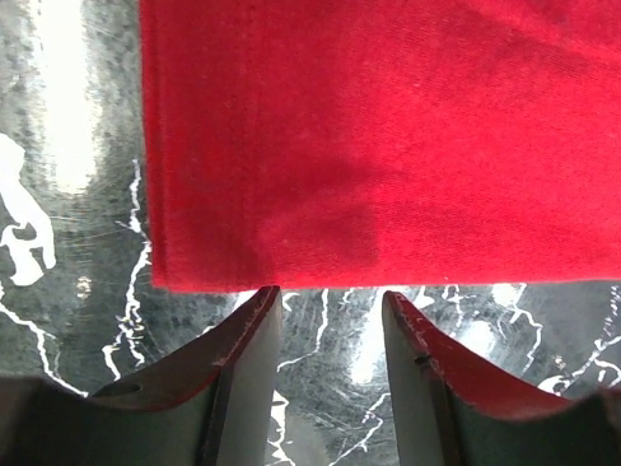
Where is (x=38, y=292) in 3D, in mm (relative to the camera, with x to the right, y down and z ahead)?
(-86, 19, 162)

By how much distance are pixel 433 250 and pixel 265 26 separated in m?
0.09

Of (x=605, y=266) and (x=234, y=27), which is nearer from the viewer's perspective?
(x=234, y=27)

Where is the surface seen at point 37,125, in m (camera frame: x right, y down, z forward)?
(-0.069, -0.027, 0.128)

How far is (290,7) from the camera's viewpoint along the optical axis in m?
0.12

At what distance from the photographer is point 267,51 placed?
123 mm

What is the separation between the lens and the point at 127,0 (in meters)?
0.11

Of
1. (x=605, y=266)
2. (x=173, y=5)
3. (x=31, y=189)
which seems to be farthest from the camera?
(x=605, y=266)

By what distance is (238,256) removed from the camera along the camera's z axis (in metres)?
0.15

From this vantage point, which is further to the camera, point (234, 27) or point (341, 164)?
point (341, 164)

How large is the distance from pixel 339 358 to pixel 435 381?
140 mm

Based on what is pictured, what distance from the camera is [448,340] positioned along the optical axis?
0.10 m

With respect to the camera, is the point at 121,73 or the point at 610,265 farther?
the point at 610,265

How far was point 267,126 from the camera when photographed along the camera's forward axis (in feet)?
0.44

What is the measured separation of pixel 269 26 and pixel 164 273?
77 millimetres

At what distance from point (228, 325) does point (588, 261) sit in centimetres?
14.8

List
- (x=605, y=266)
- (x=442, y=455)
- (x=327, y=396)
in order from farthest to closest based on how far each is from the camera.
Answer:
(x=327, y=396), (x=605, y=266), (x=442, y=455)

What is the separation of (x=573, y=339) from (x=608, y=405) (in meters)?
0.24

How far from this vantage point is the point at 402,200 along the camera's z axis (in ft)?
0.52

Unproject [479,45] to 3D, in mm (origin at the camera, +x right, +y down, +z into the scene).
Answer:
(45, -51, 131)

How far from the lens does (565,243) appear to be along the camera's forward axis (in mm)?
180

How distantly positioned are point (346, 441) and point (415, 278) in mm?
130

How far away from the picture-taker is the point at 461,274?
0.582ft
